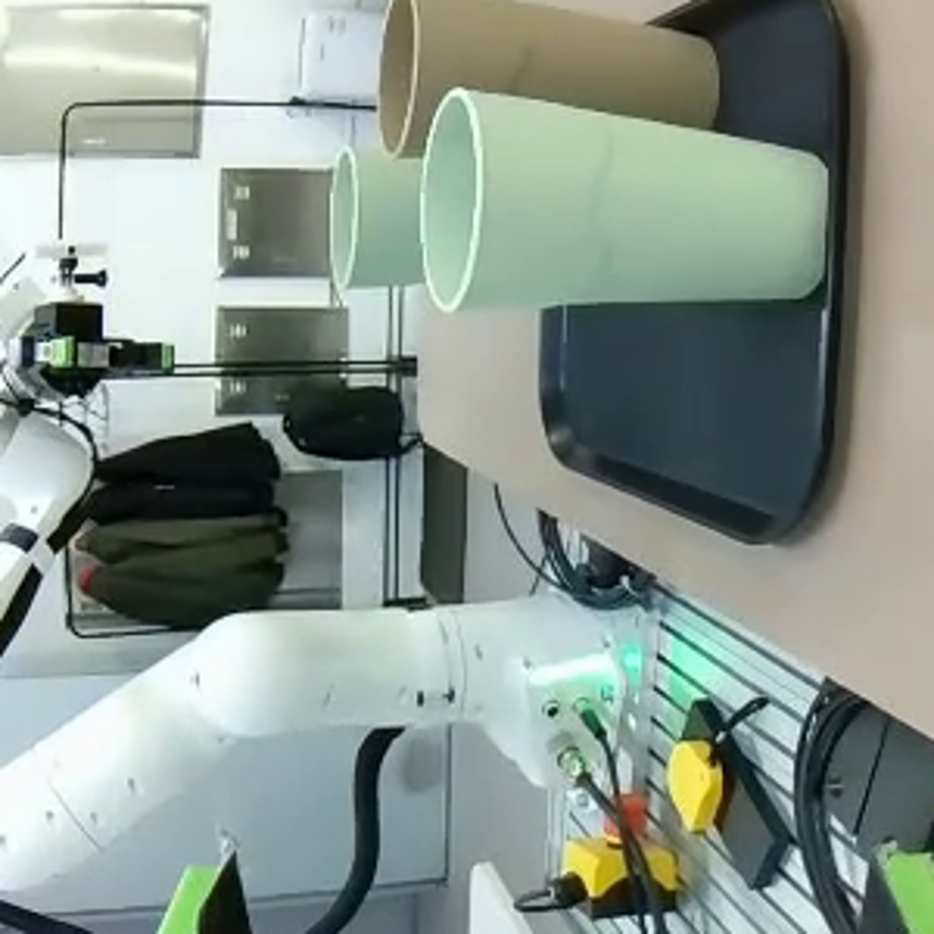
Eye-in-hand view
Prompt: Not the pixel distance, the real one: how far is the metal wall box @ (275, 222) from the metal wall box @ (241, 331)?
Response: distance from the metal wall box @ (275, 222) to the metal wall box @ (241, 331) is roughly 17.5 inches

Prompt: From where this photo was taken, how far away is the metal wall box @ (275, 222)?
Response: Looking through the camera, the metal wall box @ (275, 222) is about 162.5 inches away.

